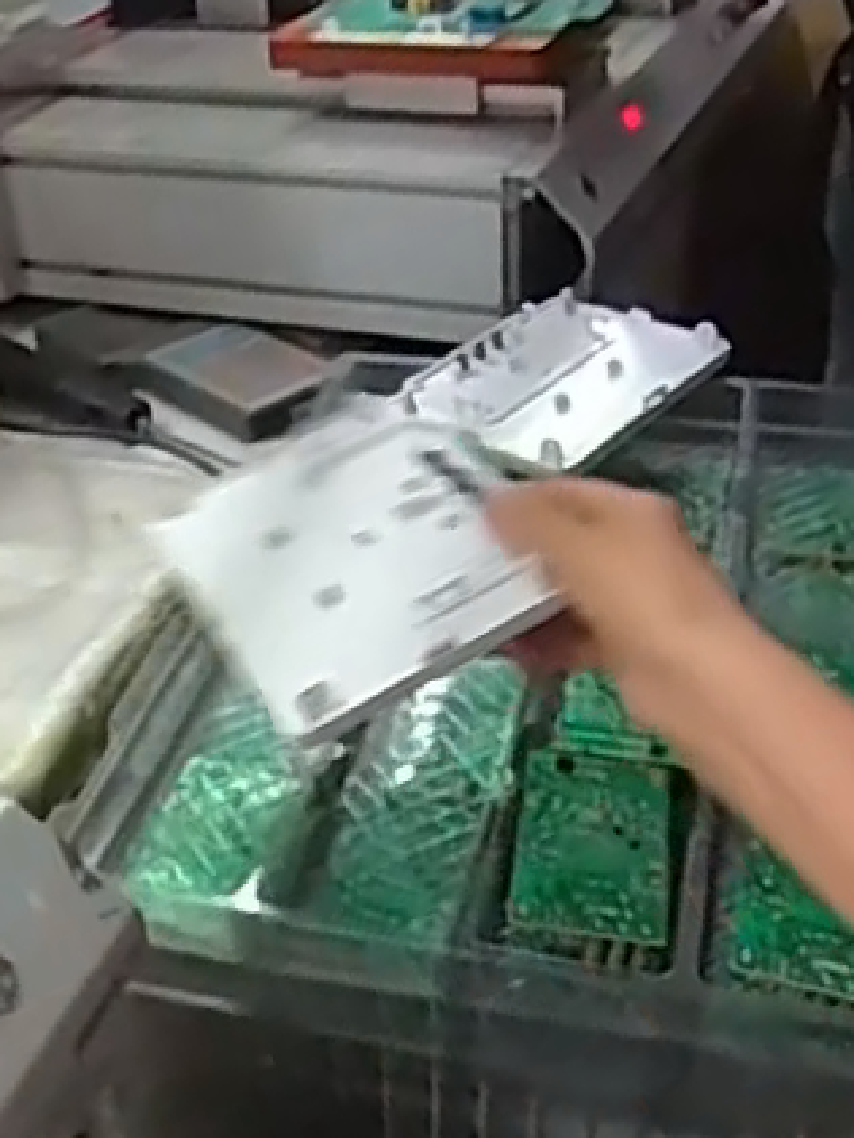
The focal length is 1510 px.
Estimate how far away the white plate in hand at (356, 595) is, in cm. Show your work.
Edges: (215, 640), (504, 477)
Real size ≈ 13.6 cm
Apparent size = √((504 − 215)² + (640 − 477)²) = 332 px
Depth = focal length × real size / apparent size = 1510 × 13.6 / 332 = 61.9 cm
